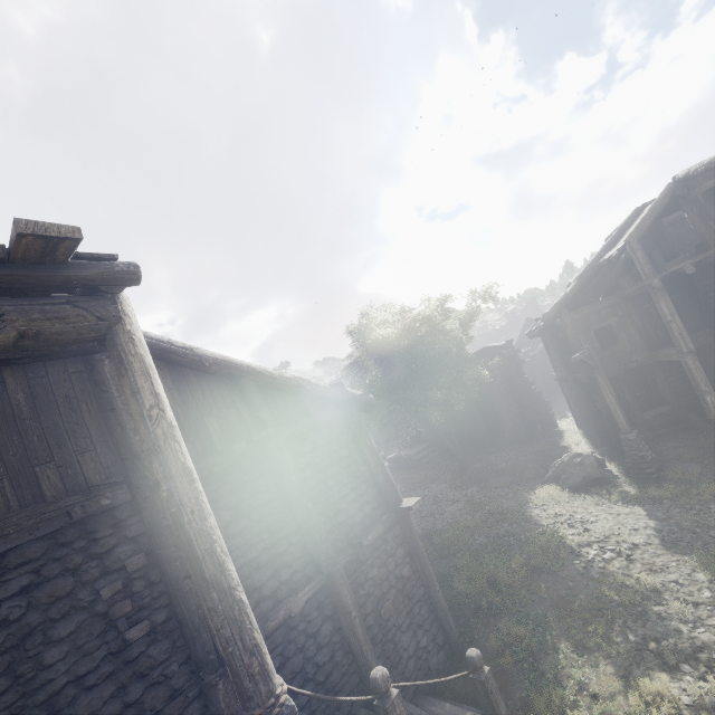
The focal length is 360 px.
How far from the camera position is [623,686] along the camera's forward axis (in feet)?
21.4

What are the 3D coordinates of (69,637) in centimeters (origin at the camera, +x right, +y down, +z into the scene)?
(-369, 359, 459)

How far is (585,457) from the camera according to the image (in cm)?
1398

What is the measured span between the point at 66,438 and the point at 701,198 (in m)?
18.7

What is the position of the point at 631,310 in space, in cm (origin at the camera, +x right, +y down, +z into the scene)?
(1167, -202, 1521)

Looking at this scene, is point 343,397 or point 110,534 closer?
point 110,534

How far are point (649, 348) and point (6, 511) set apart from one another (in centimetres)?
1999

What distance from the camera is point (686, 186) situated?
12.6 metres

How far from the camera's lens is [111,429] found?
5746mm

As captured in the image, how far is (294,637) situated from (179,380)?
5067 mm

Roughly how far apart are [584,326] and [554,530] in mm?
9263

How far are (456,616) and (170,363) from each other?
9.47 meters

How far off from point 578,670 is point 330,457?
21.0 feet

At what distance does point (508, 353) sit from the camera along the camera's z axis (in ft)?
79.8

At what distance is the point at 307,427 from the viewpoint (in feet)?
26.7

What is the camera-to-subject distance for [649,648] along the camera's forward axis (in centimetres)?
700

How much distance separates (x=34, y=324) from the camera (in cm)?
375

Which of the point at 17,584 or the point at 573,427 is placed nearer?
the point at 17,584

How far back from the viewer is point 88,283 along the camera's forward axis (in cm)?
418

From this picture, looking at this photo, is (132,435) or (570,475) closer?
(132,435)

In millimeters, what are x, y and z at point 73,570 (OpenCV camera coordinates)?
(-3855, 2886, 4848)

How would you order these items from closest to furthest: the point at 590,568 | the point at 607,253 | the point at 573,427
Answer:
the point at 590,568, the point at 607,253, the point at 573,427

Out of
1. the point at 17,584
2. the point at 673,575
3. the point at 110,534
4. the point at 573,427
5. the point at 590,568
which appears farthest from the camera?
the point at 573,427
